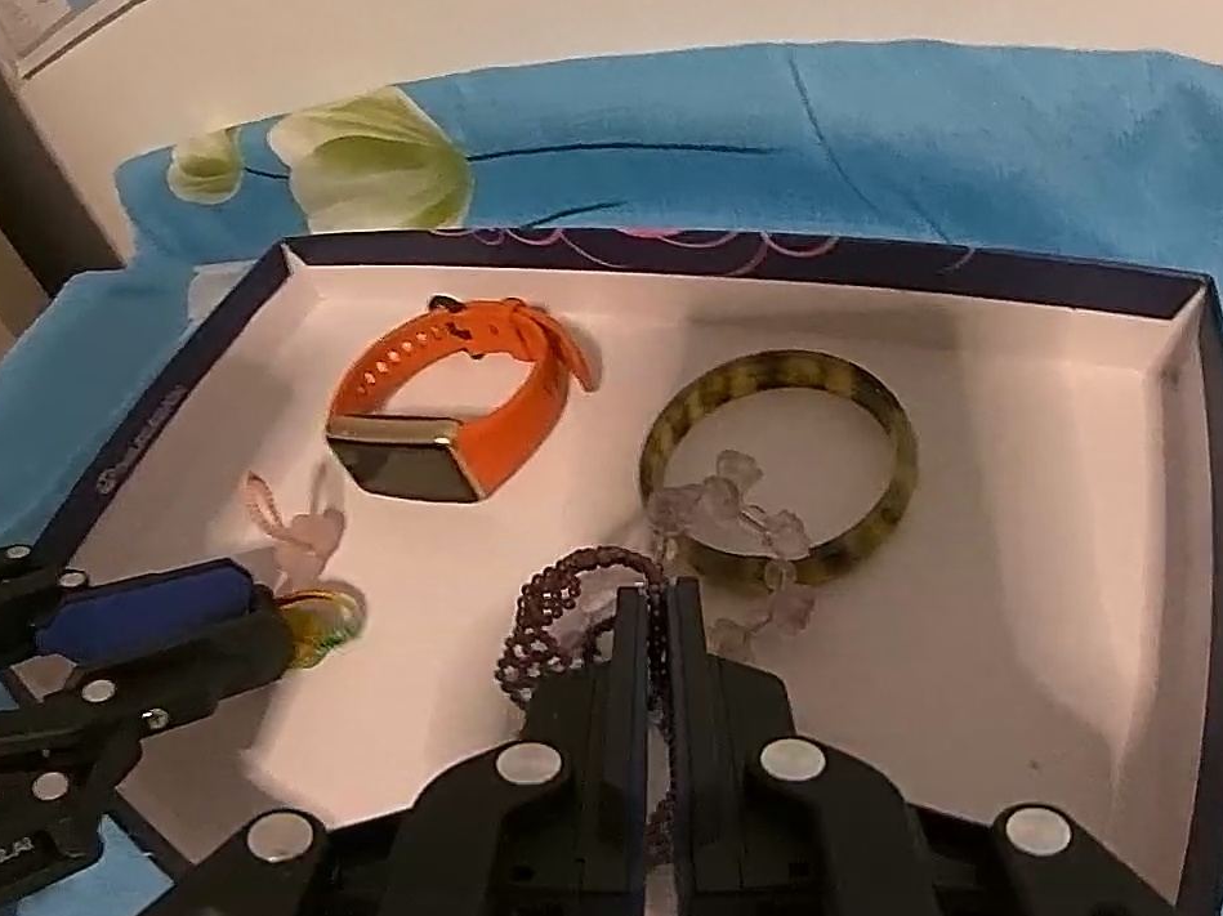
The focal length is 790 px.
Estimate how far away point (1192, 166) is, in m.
0.179
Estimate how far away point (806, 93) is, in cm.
22.6
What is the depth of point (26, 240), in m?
0.498
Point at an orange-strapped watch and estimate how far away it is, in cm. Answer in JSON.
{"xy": [396, 456], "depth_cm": 18.7}
